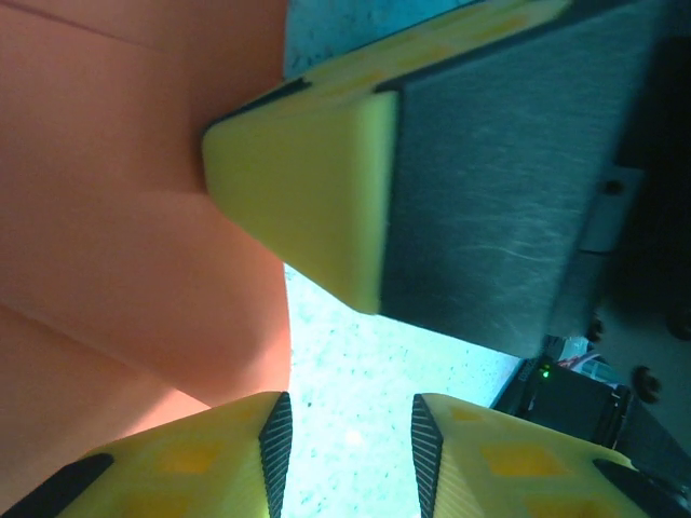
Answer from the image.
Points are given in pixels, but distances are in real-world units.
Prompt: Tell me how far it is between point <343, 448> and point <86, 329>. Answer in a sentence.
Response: Going straight from point <343, 448> to point <86, 329> covers 0.118 metres.

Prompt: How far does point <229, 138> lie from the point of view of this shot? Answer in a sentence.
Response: As far as I can tell, point <229, 138> is 0.071 metres from the camera.

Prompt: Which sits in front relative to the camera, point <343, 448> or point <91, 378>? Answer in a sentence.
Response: Depth-wise, of point <343, 448> and point <91, 378>, the nearer is point <91, 378>.

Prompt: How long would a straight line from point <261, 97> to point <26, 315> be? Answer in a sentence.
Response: The Euclidean distance from point <261, 97> to point <26, 315> measures 0.057 metres.

